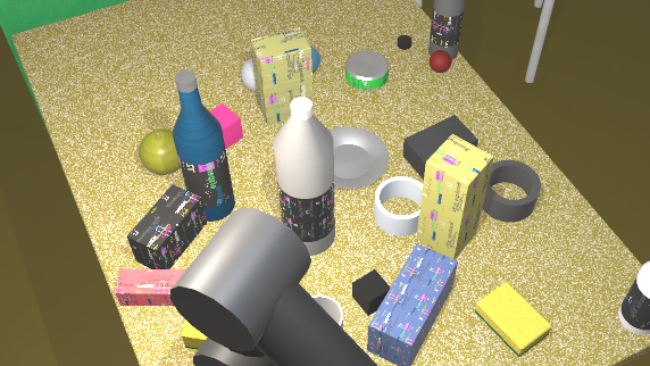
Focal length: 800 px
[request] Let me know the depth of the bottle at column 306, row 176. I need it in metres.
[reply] 1.16
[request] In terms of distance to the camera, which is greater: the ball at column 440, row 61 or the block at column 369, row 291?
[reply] ball
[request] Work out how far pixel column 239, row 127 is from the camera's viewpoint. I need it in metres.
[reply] 1.47
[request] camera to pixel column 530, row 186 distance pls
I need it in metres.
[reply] 1.37
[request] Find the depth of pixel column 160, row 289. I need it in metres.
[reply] 1.24
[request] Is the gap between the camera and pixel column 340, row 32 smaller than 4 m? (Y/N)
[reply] Y
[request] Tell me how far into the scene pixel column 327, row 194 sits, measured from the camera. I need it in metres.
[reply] 1.22
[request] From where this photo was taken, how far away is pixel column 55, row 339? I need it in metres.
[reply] 1.99
